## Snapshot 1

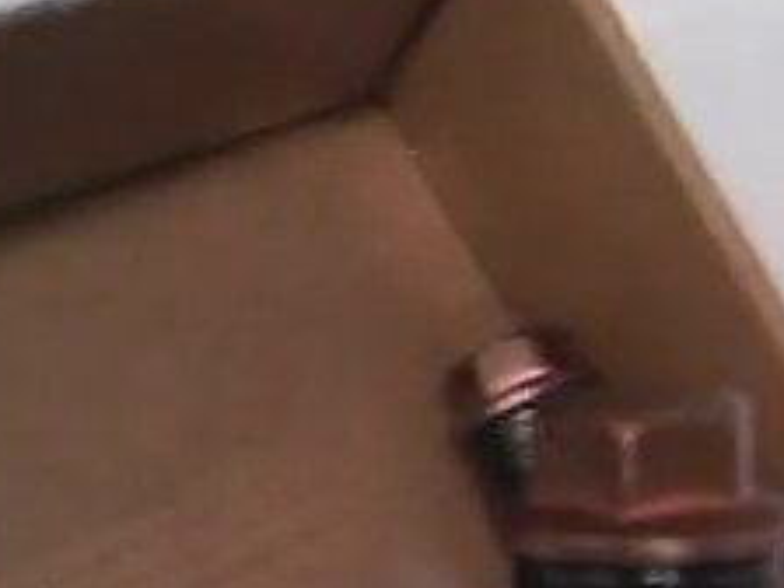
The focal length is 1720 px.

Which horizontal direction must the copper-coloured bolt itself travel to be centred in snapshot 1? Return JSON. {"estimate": "left"}
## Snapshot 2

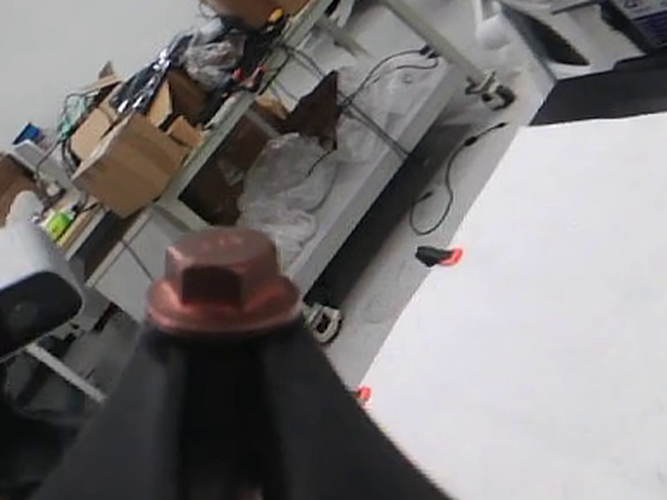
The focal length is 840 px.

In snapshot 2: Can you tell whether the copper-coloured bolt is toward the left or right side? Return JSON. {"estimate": "left"}
